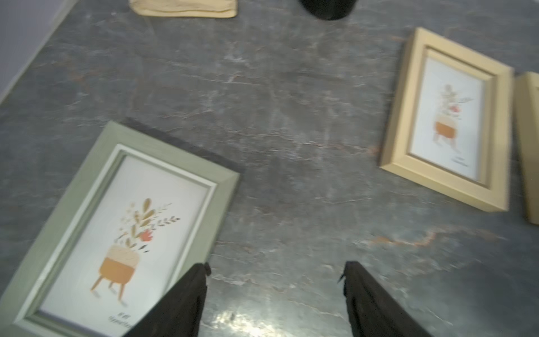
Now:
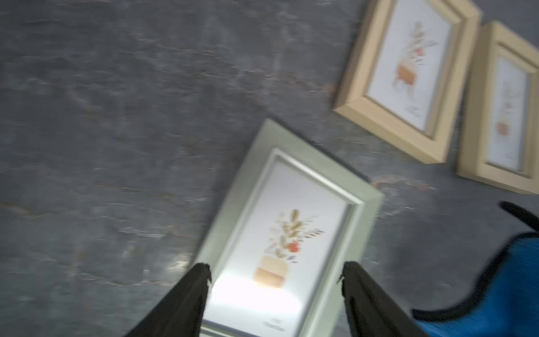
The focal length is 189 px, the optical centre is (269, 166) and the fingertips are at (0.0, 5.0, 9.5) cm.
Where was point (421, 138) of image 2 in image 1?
[474, 187]
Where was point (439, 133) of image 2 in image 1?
[494, 180]
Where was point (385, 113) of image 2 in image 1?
[430, 166]
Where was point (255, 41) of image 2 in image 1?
[308, 121]
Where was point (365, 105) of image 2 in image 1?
[409, 160]
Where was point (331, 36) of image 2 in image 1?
[368, 108]
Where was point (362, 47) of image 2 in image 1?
[399, 112]
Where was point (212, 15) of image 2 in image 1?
[276, 108]
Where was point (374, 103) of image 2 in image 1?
[417, 158]
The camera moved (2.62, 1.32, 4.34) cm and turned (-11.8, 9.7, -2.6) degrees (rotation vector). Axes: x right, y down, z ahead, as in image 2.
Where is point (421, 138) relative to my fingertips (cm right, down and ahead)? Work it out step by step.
In image 1: (474, 187)
Lens distortion: small, but non-square pixels can throw off triangulation
Depth by eye ≈ 21.6 cm
Right of the camera ≈ 17.4 cm
Down from the camera ≈ -2.9 cm
Offset = (right, down, depth) − fingertips = (17.4, -2.9, 21.6) − (0.0, 5.0, 9.5) = (17.4, -7.9, 12.1) cm
Is that point where the fingertips would close? no
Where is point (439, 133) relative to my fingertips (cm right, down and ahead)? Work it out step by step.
In image 1: (494, 180)
Lens distortion: small, but non-square pixels can throw off triangulation
Depth by eye ≈ 22.3 cm
Right of the camera ≈ 20.1 cm
Down from the camera ≈ -3.6 cm
Offset = (right, down, depth) − fingertips = (20.1, -3.6, 22.3) − (0.0, 5.0, 9.5) = (20.1, -8.6, 12.8) cm
Is that point where the fingertips would close? no
